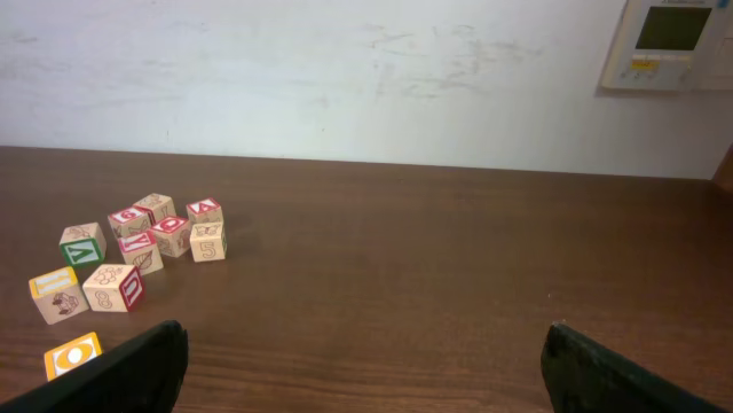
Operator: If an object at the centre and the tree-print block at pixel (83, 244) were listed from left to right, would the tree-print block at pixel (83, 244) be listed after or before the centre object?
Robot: before
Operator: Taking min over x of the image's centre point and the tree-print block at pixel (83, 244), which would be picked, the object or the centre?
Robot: the object
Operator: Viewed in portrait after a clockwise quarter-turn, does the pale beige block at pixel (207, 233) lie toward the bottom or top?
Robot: top
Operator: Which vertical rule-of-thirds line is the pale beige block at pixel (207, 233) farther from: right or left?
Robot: right
